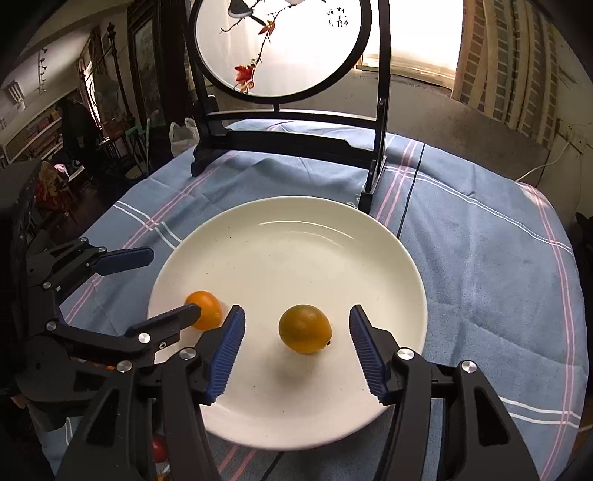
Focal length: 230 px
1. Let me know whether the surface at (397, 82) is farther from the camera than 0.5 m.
Yes
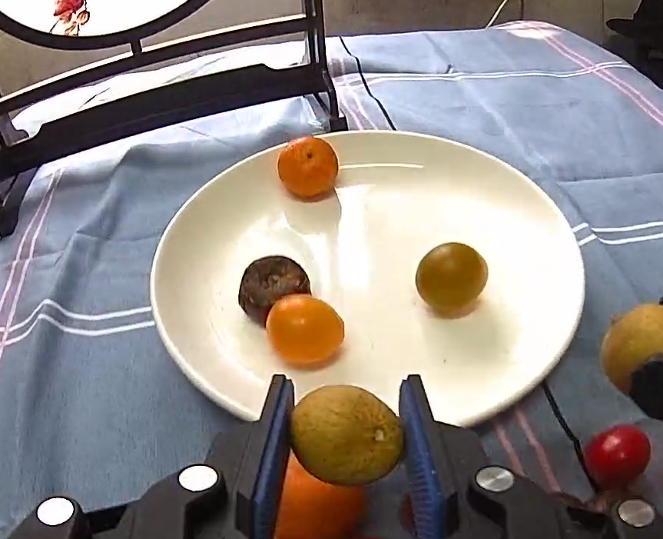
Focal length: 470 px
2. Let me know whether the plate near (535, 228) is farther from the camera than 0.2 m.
Yes
